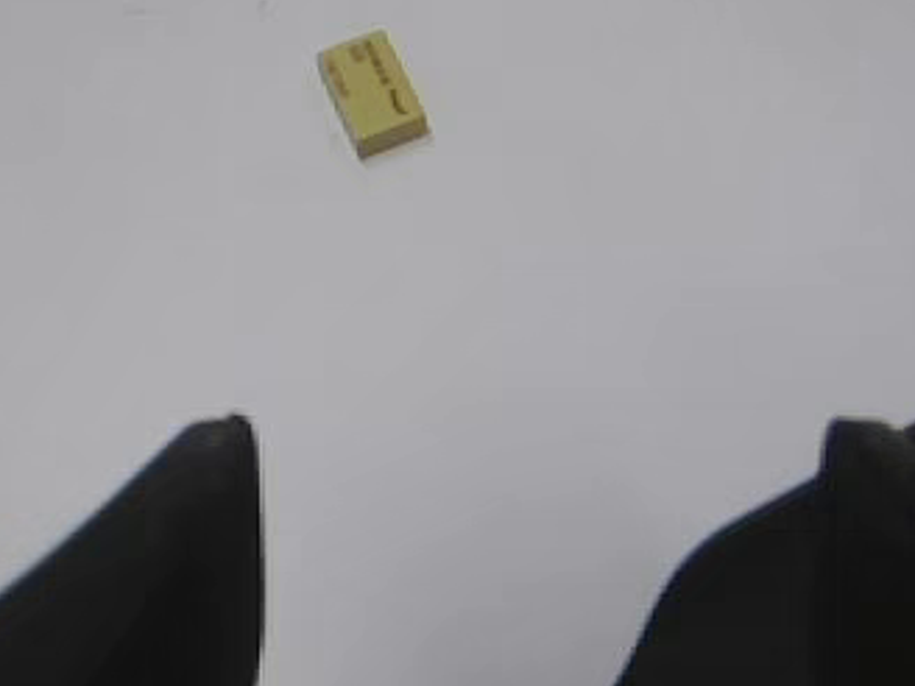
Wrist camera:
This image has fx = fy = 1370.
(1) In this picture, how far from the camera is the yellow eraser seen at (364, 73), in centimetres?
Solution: 38.5 cm
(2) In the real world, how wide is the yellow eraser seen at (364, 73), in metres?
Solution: 0.020 m
